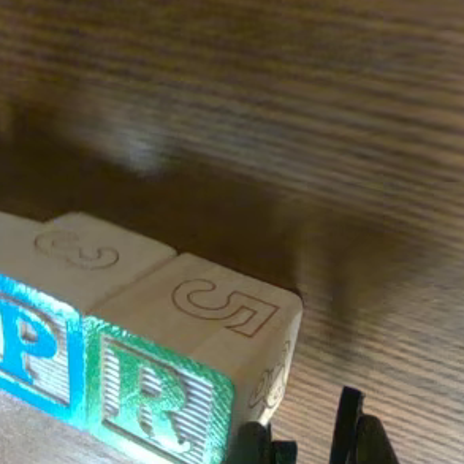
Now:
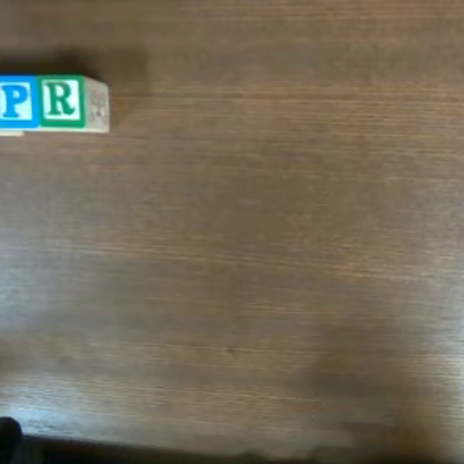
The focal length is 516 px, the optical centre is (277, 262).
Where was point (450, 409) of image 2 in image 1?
out of view
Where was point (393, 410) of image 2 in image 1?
out of view
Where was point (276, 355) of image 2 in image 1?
out of view
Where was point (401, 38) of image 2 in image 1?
out of view
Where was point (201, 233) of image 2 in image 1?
out of view
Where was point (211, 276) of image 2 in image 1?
out of view
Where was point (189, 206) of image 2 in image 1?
out of view
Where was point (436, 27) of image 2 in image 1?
out of view
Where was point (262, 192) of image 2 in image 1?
out of view
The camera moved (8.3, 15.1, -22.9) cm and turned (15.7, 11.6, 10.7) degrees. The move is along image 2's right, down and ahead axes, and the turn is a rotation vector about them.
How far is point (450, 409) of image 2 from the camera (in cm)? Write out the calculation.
Same point in image 1: out of view, so can't triangulate
Depth by eye ≈ 33.3 cm
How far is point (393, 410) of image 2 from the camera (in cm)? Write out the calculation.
Same point in image 1: out of view, so can't triangulate
Depth by eye ≈ 33.9 cm
